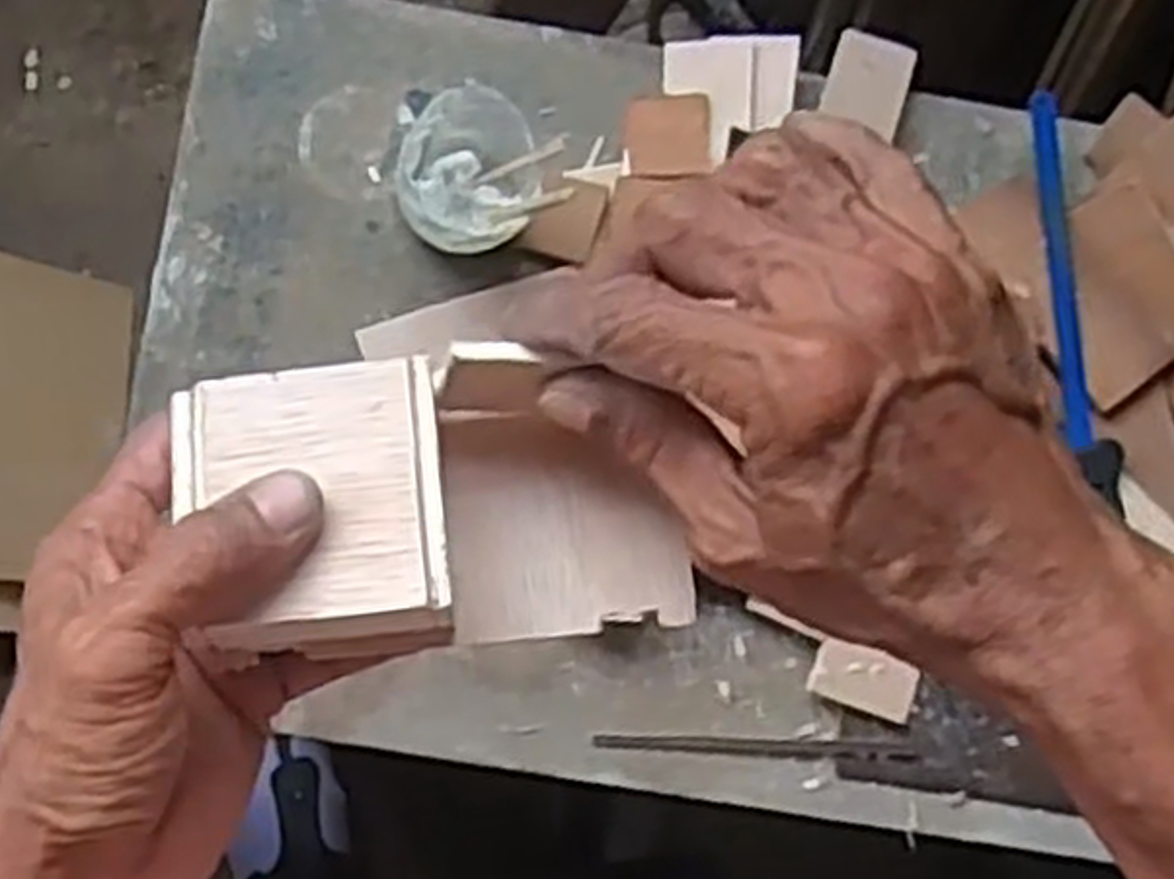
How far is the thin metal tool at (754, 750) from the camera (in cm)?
64.6
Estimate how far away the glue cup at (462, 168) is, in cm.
65.3
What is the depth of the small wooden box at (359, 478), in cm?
33.5
